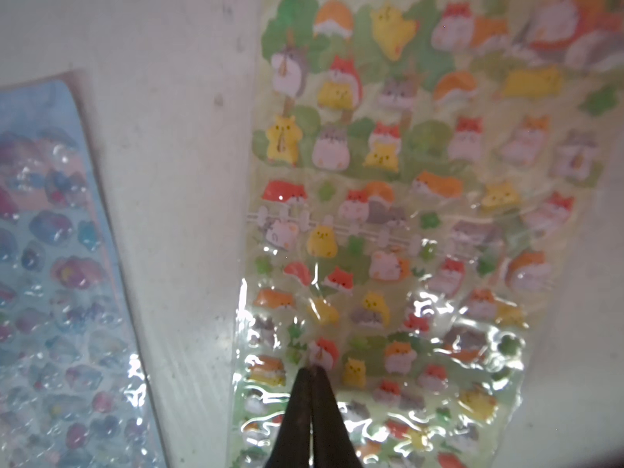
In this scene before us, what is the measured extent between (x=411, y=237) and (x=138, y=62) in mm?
97

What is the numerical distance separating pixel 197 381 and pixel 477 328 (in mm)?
106

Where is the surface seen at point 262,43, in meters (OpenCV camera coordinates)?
(-0.014, -0.050, 0.074)

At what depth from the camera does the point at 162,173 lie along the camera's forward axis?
0.09 meters

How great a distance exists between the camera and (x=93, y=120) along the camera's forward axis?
86 millimetres

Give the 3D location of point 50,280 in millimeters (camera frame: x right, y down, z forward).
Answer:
(-105, 17, 104)

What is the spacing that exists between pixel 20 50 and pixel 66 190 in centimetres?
4.2

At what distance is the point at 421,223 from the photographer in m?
0.08

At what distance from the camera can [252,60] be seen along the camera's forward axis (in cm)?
7.5

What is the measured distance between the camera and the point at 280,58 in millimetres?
74

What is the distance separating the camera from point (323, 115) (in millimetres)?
75

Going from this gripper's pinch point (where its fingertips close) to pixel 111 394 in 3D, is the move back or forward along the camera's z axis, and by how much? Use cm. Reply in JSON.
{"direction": "forward", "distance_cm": 1.9}

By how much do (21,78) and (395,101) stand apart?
4.76 inches

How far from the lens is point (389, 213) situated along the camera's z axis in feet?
0.26

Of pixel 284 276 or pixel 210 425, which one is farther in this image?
pixel 210 425

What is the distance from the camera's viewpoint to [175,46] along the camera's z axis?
3.04 inches

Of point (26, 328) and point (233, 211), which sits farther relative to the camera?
point (26, 328)

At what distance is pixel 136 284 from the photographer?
9.9 cm

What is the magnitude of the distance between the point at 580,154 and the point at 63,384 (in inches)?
8.11

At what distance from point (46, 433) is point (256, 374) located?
0.12 m

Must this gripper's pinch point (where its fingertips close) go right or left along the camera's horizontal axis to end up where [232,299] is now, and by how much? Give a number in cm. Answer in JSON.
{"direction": "left", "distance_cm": 2.9}

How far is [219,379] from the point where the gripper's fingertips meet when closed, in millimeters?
38

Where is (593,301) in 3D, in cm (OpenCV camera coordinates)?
(8.3, 1.9, 7.8)

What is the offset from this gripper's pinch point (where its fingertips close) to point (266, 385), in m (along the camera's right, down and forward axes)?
(-0.018, 0.004, 0.006)

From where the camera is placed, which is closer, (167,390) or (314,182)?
(314,182)
